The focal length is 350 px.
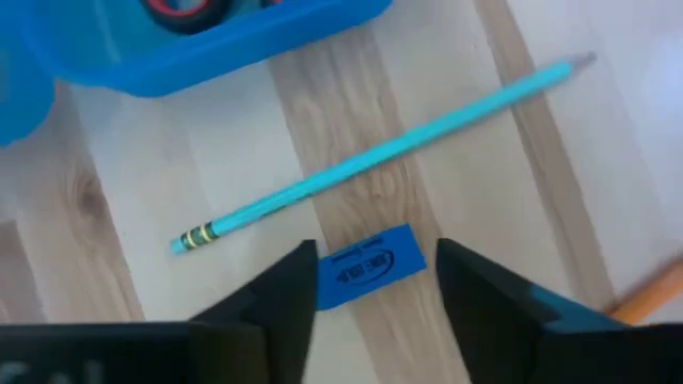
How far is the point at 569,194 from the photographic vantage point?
146 mm

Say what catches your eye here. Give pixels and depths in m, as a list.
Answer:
- blue eraser (367,266): 0.143 m
- teal pencil (372,160): 0.147 m

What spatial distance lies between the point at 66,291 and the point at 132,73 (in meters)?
0.111

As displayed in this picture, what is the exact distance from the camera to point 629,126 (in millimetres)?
145

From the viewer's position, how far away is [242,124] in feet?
0.505

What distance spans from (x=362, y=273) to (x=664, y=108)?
0.477 feet

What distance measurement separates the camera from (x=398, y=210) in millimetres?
150

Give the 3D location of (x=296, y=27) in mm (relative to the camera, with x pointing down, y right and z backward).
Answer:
(-62, -18, -127)

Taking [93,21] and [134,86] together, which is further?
[93,21]

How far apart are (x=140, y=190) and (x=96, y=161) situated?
0.082ft

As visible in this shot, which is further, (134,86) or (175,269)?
(175,269)

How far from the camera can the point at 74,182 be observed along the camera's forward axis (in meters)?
0.158

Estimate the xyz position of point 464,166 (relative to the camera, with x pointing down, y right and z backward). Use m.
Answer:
(-0.012, 0.052, -0.149)

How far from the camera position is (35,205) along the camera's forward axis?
0.522 ft

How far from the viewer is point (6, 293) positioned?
16.0cm

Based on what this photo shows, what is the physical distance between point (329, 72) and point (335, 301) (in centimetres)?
9.9

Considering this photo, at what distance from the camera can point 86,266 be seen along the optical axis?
0.518ft
